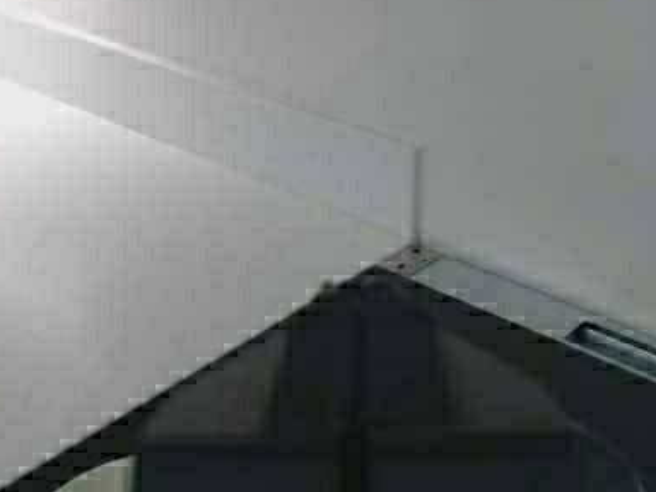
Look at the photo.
- the depth at point (29, 397)?
- 88.4 centimeters.
- What depth would a depth sensor at the camera report for point (262, 166)?
- 122.6 centimeters.
- Given point (144, 388) and point (176, 9), return the one closer to the camera.
- Point (144, 388).
- Need the closer of point (234, 217) and point (509, 79) to the camera.
- Point (509, 79).
- How far away from the viewer does point (23, 142) sit?
- 132.9 centimeters.
- Tell me the distance between point (23, 142) and point (509, 79).
- 64.3 centimeters.
- Q: distance between point (176, 9) and point (144, 388)?
- 50.2 centimeters.
